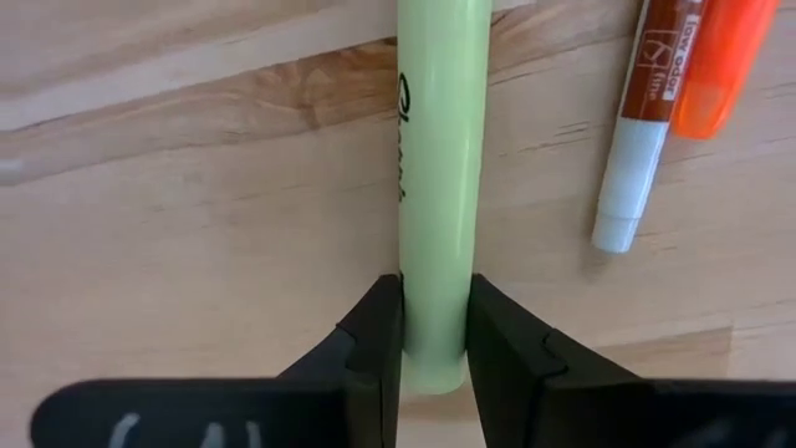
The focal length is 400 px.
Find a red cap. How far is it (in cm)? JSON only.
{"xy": [736, 24], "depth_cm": 7.9}
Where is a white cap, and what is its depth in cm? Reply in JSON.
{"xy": [615, 229], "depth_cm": 10.0}
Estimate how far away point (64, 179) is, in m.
0.099
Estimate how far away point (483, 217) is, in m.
0.105
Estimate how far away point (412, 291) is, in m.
0.092
